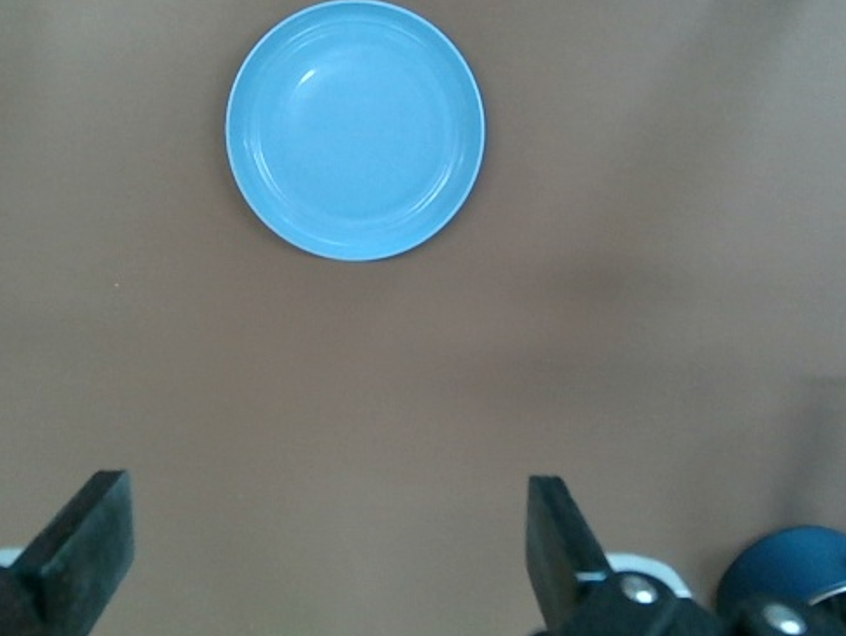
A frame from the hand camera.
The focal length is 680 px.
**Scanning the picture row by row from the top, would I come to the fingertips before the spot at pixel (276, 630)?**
yes

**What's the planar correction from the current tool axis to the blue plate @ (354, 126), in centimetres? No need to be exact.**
1 cm left, then 11 cm up

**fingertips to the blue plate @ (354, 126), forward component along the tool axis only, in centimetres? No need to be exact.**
about 39 cm

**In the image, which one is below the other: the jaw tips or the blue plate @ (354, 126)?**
the jaw tips

